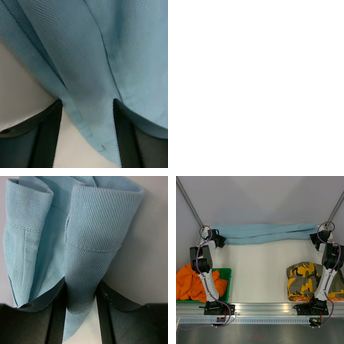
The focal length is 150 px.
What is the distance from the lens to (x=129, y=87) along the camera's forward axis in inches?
7.61

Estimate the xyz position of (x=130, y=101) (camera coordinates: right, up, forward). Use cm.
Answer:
(6.4, -2.4, 20.9)

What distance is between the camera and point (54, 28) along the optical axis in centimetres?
11.1

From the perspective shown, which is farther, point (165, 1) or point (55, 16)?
point (165, 1)

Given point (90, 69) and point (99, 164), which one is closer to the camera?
point (90, 69)

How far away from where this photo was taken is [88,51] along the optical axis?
138mm

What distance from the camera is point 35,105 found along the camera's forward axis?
0.132m

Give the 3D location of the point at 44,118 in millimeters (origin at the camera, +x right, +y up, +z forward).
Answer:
(-25, -22, 96)

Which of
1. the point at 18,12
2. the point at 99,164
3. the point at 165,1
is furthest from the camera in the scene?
the point at 99,164

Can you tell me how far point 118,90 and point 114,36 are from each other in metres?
0.071

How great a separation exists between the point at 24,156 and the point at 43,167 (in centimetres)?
3.2

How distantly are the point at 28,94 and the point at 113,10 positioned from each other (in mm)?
104

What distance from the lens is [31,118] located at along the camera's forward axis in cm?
9.8

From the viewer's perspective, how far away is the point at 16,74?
0.112 m

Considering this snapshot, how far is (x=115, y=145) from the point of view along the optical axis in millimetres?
238

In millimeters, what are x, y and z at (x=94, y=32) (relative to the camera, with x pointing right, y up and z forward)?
(10, 47, 138)

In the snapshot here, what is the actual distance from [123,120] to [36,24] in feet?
0.289

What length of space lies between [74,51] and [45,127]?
64mm

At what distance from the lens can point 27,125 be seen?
86 millimetres

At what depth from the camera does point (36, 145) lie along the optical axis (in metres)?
0.080

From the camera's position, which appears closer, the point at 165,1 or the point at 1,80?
the point at 1,80

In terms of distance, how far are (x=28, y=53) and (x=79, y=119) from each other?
95 millimetres

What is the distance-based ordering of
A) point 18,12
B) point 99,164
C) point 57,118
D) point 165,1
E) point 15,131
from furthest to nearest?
1. point 99,164
2. point 165,1
3. point 57,118
4. point 18,12
5. point 15,131
